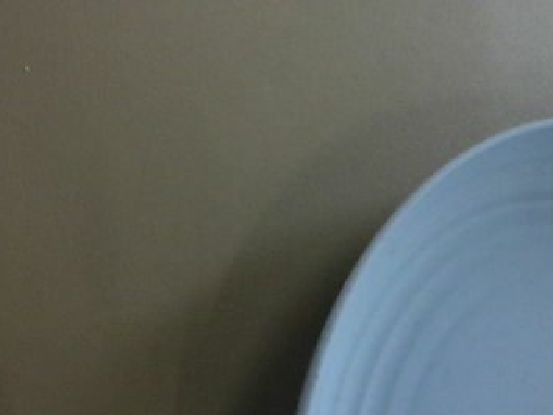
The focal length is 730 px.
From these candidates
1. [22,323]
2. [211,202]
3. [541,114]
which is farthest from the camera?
[541,114]

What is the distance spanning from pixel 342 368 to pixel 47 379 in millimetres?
72

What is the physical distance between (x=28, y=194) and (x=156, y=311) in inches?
1.72

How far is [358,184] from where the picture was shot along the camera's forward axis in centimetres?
21.9

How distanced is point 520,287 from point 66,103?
5.80 inches

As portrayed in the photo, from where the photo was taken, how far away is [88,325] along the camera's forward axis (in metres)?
0.182

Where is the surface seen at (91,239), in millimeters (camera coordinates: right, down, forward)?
(-47, 8, 185)

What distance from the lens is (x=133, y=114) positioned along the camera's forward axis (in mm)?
195

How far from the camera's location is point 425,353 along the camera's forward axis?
0.211 meters

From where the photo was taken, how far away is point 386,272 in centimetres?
19.6

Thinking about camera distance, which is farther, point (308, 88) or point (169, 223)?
point (308, 88)

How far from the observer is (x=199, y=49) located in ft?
0.673

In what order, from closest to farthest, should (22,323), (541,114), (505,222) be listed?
(22,323)
(505,222)
(541,114)

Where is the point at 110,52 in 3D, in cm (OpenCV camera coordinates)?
(-4.5, -4.2, 19.5)

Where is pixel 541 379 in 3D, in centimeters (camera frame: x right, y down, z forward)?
(8.2, 5.3, 22.9)

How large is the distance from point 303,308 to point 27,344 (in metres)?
0.073

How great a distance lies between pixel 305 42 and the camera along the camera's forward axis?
220 mm

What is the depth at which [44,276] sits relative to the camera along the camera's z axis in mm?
180

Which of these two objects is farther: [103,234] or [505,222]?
[505,222]

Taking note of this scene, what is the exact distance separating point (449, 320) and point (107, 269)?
100 mm

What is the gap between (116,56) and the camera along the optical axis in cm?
19.5

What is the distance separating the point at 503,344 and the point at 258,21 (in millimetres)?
123

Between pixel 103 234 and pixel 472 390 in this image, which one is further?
pixel 472 390
